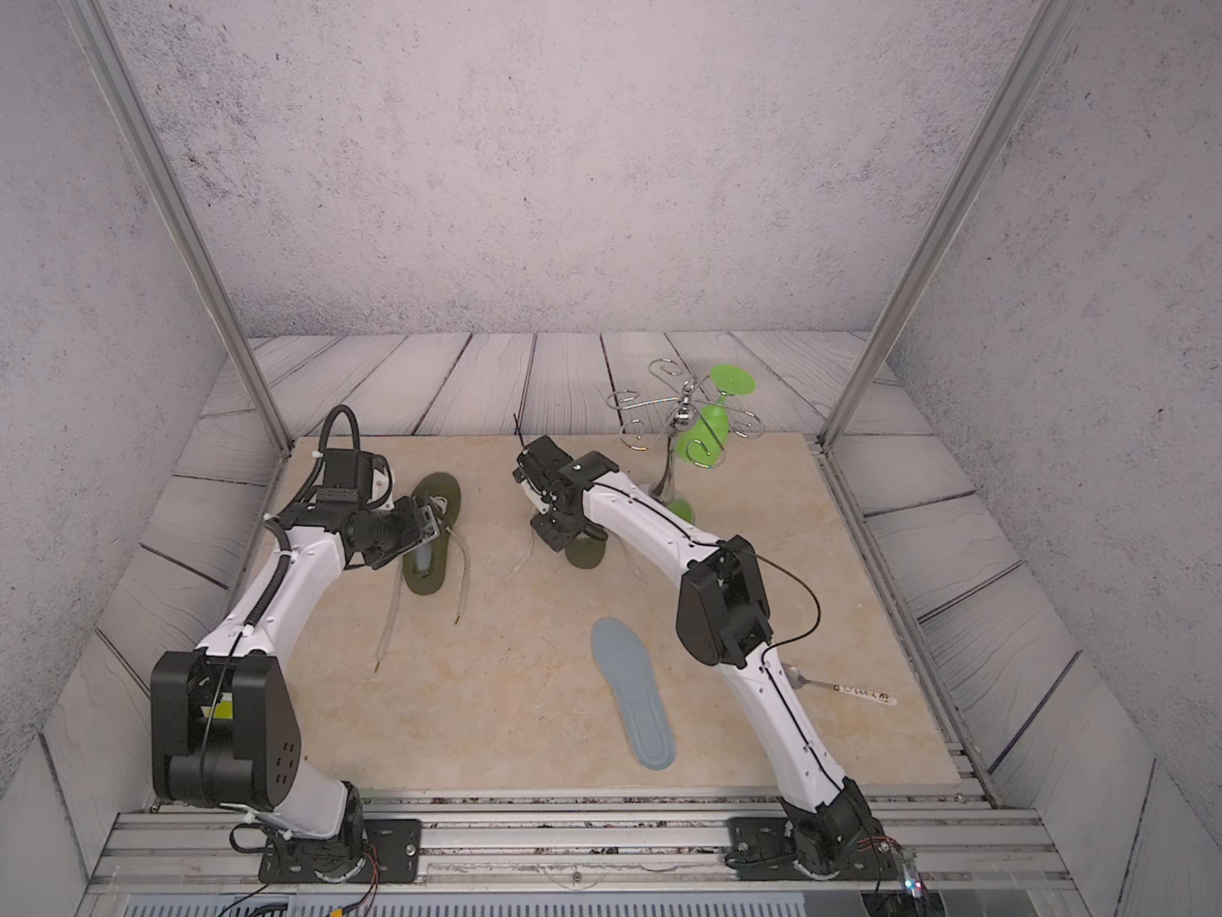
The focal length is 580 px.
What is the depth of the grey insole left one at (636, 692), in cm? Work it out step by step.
Edges: (608, 617), (665, 767)
True span: about 23.8 cm
Apparent span = sqrt((665 - 608)^2 + (767 - 617)^2) = 160 px
Distance from the camera = focal length * true span / apparent span = 580 * 23.8 / 160 = 86.3 cm
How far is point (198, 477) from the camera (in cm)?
96.2
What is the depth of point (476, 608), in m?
0.983
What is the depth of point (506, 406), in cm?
121.0
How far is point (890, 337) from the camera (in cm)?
105.1
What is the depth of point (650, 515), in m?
0.683
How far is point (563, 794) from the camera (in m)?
0.809
